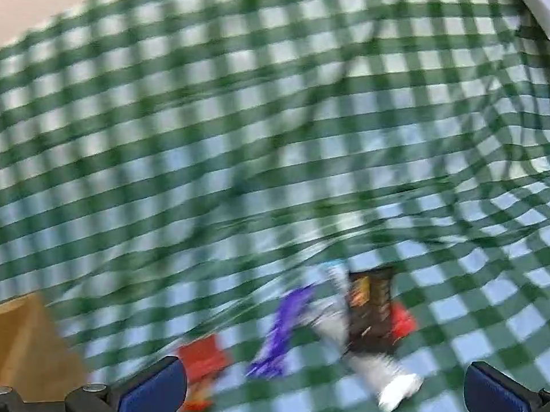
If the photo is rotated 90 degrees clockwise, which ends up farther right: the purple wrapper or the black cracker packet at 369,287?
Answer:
the black cracker packet
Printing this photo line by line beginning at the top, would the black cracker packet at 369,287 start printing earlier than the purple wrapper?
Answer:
yes
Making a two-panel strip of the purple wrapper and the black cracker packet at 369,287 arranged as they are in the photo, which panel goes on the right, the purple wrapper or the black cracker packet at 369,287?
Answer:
the black cracker packet
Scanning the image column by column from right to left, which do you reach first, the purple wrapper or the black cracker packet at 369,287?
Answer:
the black cracker packet
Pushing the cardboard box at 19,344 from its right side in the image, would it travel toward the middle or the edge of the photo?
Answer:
the edge
